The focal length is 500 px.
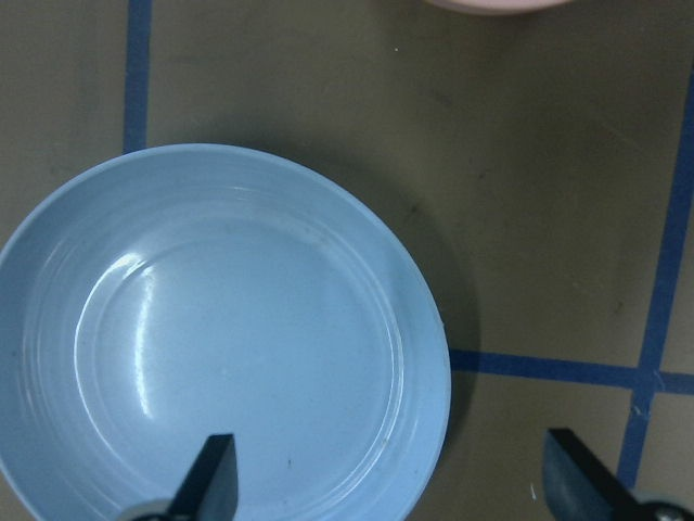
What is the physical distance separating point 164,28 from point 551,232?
187 mm

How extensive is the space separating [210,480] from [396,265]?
0.379ft

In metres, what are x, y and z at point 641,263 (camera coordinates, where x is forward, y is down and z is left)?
(0.221, 0.001, -0.128)

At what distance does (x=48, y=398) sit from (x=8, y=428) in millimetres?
20

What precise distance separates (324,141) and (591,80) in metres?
0.115

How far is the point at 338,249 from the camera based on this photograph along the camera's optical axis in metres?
0.214

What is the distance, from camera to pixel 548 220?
219mm

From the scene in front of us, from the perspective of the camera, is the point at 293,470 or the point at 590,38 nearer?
the point at 590,38

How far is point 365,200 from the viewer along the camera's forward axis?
0.220 meters

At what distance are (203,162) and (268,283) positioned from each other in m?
0.058

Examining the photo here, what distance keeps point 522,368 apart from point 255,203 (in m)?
0.139

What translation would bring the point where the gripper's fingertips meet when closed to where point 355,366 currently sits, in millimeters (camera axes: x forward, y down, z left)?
(65, -10, 9)

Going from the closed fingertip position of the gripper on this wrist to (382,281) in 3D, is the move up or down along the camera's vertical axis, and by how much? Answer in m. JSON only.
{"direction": "up", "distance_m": 0.049}

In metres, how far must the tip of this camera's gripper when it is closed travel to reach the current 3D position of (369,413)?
0.068

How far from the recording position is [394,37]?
210mm

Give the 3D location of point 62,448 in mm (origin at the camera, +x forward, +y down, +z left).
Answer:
(230, 86, 131)

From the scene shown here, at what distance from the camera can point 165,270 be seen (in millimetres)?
220

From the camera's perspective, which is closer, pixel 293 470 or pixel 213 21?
pixel 213 21

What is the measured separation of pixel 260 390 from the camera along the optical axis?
22.8 cm

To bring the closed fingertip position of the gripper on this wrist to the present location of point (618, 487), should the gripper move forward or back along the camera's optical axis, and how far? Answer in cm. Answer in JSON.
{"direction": "back", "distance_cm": 4.8}

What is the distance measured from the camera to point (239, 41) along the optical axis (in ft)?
0.697

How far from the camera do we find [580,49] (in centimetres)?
20.9

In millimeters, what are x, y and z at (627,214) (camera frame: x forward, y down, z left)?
(218, -20, -120)

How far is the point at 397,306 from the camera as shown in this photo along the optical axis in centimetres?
21.5

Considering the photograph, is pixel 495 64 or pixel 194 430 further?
pixel 194 430
